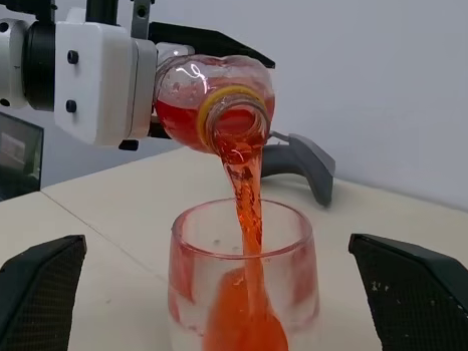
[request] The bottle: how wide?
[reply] Roughly 5.7 cm
